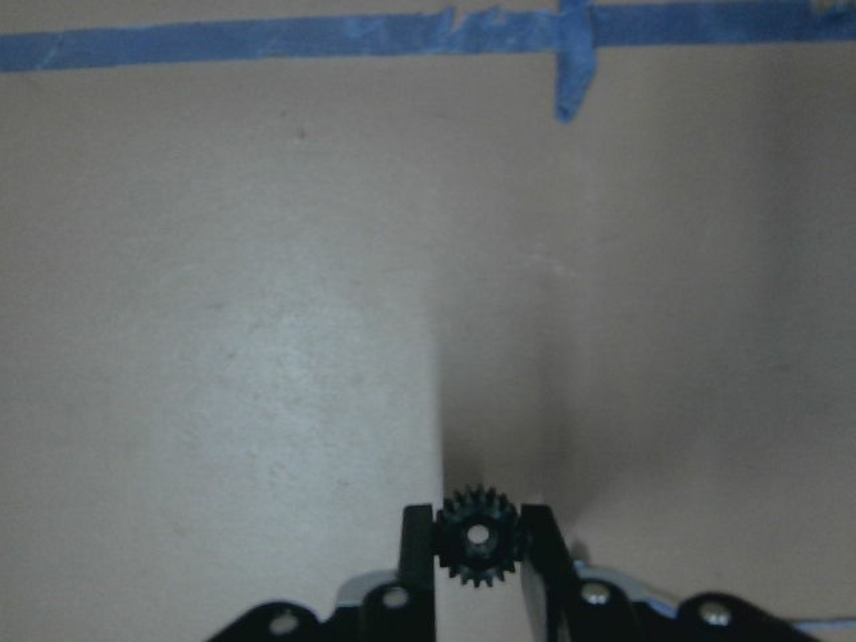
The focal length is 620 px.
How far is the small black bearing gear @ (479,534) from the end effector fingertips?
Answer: approx 0.014 m
